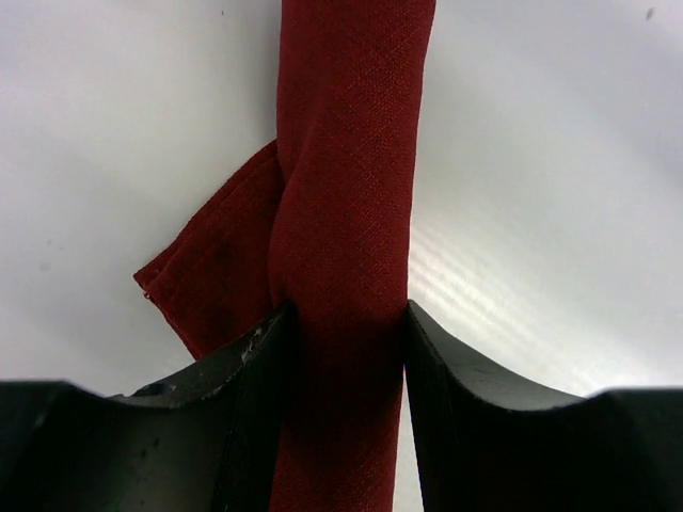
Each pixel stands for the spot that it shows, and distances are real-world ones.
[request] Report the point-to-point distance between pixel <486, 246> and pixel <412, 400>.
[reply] 7.4 cm
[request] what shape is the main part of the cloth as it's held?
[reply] a long, folded strip
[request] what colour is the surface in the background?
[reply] It's a pale grey-white.
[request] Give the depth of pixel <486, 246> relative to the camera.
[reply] 16.8 cm
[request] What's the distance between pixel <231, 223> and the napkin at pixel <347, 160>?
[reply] 4.7 cm
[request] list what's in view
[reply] A folded dark red cloth, two black gripper fingers and a pale surface behind them.
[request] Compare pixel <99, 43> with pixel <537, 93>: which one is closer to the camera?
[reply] pixel <99, 43>
